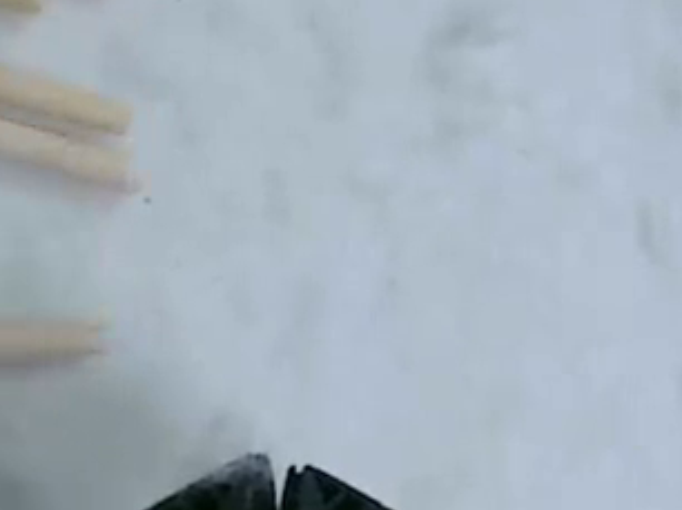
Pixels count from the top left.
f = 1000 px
the point at (255, 214) distance to camera (mm)	154
distance from the point at (362, 70) to the point at (437, 370) (mm)	50
proximity winner the point at (366, 63) vs the point at (63, 292)	point at (63, 292)
the point at (437, 370) camera distance (mm)	157
the point at (629, 373) distance from lens (mm)	169
